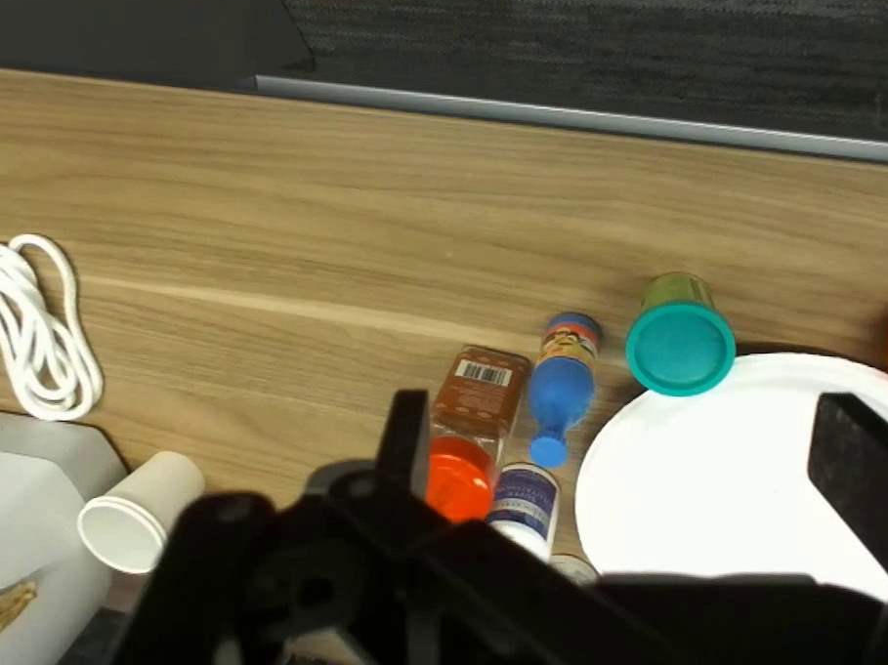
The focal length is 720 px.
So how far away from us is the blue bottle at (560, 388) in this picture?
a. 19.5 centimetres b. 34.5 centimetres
b
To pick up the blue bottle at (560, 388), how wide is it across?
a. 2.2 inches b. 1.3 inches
b
